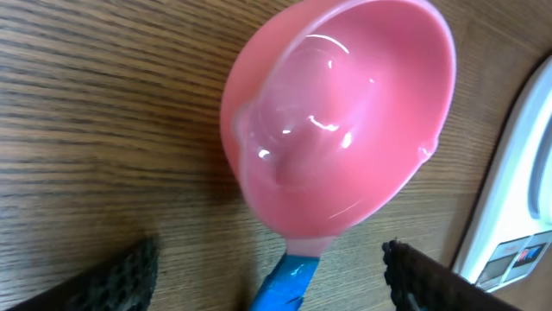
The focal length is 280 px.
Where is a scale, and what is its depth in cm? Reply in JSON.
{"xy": [509, 234], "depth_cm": 20.7}
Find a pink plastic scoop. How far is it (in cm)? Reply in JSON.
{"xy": [340, 85], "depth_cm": 10.1}
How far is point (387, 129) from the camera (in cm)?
10.3
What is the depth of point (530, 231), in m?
0.230
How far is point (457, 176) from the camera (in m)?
0.191
